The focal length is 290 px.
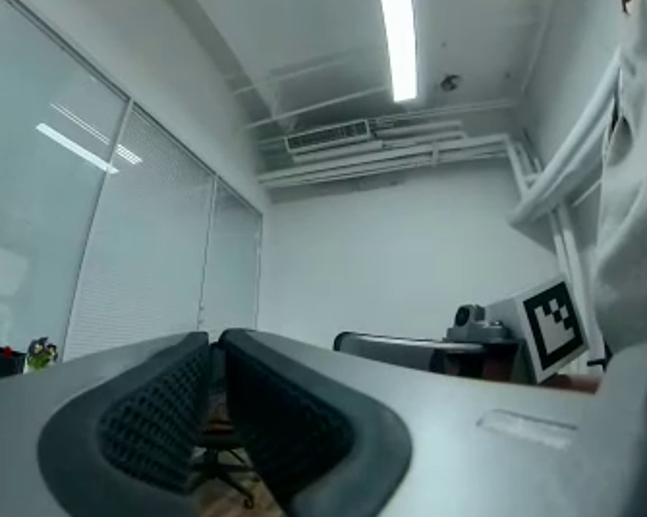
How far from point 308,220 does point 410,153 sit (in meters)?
1.372

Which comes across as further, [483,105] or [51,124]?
[483,105]

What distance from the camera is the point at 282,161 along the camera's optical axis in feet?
11.779

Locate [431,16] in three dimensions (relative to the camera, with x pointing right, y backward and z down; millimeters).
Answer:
(1084, -2027, -1947)

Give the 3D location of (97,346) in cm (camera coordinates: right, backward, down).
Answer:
(-108.9, -120.0, 51.7)

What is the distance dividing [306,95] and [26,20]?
2.663 meters

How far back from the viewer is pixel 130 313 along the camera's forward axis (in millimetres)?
1430

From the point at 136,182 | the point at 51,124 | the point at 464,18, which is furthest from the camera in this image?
the point at 464,18

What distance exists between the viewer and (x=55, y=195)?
3.060 ft

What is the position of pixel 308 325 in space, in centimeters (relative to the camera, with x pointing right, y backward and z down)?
(-14.9, -323.2, 71.5)

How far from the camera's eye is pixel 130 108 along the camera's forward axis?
133.7 centimetres

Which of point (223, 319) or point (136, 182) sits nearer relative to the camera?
point (136, 182)

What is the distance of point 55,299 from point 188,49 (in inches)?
89.57

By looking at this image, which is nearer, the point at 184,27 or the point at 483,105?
the point at 184,27

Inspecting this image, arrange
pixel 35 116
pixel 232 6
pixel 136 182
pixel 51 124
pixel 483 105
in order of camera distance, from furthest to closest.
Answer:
1. pixel 483 105
2. pixel 232 6
3. pixel 136 182
4. pixel 51 124
5. pixel 35 116

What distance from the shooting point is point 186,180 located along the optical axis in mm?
1955

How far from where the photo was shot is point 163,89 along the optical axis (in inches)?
64.09

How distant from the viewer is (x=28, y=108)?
720 millimetres

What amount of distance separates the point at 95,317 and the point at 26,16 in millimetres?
1608

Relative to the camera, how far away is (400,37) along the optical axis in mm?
1654

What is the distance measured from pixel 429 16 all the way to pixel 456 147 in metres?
1.322

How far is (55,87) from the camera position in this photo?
0.831m

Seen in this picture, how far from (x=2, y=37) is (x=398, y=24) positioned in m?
2.239
